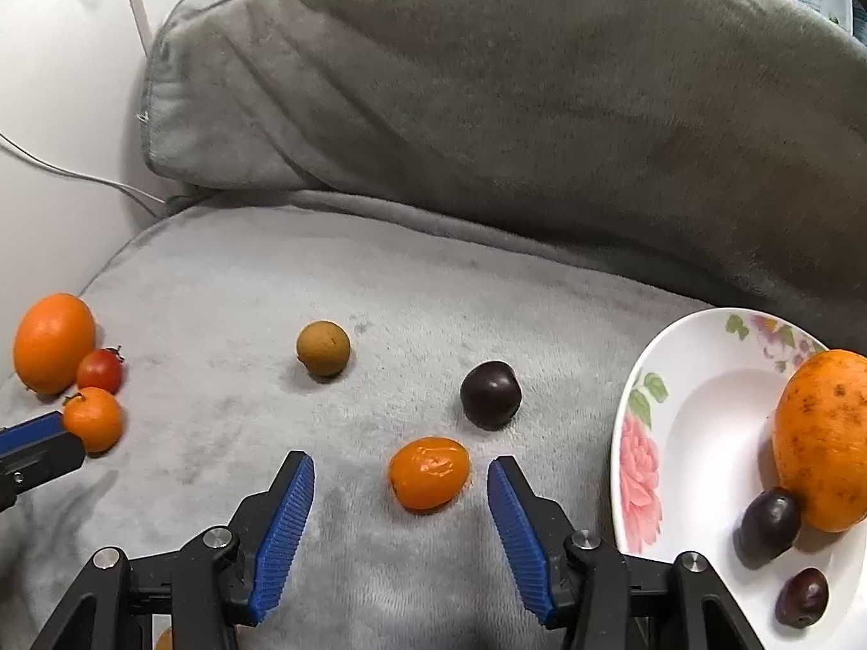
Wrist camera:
If this photo were printed on thin paper and held up to a light, would the kumquat at (429, 474) look to the right or left of the mandarin at (93, 418) when seen from the back? left
Which direction, left or right from the camera's perspective, does the longan at (322, 348) travel if someone pushes it directly away from the loose plum at (490, 393)? left
If the robot kept only the left half of the image, would the part of the plate at (707, 406) still be visible? no
Which side of the tomato at (101, 371), right or left in the camera view, faces away from the loose plum at (490, 393)? left
If this photo were rotated 180 degrees, which would then sit nearer the bottom edge, the kumquat at (429, 474) or the longan at (322, 348)? the longan
Should a rope on the plate at (707, 406) be pulled rightwards to centre it in the frame? no
